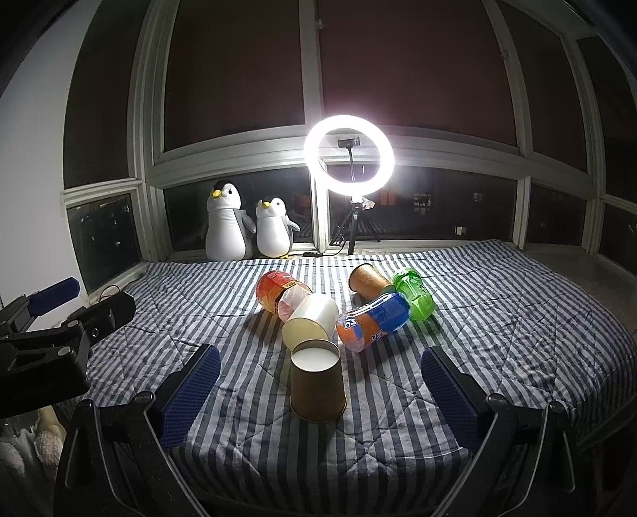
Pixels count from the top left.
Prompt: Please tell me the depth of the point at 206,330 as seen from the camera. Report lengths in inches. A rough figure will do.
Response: 18

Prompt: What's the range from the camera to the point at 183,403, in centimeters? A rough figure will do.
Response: 7

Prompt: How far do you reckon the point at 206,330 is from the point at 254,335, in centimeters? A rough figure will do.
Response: 11

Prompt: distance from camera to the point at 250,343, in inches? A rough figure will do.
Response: 16

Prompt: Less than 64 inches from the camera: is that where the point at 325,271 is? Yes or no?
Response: yes

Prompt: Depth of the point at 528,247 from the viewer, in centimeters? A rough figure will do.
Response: 86

